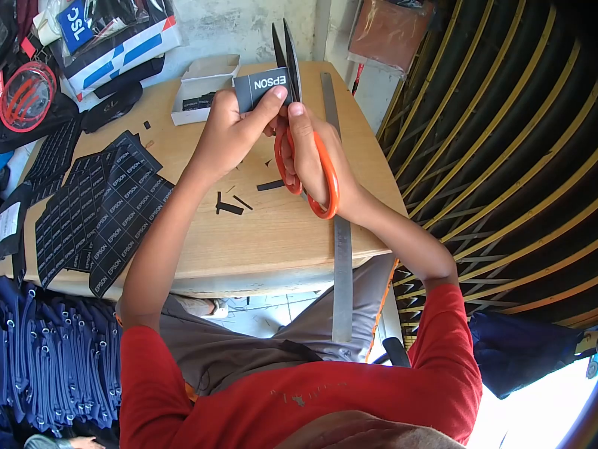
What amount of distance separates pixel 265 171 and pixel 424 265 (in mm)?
292

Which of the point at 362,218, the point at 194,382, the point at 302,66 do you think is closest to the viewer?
the point at 362,218

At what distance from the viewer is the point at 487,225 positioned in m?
0.490

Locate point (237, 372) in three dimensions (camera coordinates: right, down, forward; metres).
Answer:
(-0.119, 0.304, 0.388)

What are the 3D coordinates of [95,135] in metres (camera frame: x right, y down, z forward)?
(-0.541, -0.245, 0.399)

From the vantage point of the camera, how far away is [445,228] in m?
0.744

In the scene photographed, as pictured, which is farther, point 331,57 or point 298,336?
point 331,57

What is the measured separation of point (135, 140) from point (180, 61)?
13.61 inches

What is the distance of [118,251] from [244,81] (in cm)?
33.1

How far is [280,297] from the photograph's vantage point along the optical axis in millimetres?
1011

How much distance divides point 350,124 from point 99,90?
72.5 centimetres

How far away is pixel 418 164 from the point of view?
752 mm

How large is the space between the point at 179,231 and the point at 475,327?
2.390ft

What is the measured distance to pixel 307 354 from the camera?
1.340 feet

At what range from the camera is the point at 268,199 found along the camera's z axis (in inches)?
14.03

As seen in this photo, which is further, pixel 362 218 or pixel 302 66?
pixel 302 66

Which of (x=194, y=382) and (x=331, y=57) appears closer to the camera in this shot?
(x=194, y=382)

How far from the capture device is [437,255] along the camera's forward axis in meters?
0.287

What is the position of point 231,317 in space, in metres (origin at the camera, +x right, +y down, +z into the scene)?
(-0.302, 0.425, 0.950)

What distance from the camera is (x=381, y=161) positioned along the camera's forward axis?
408 mm

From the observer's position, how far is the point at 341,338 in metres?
0.278

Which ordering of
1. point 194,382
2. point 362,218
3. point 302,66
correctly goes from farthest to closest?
1. point 302,66
2. point 194,382
3. point 362,218

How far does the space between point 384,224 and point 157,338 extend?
320mm
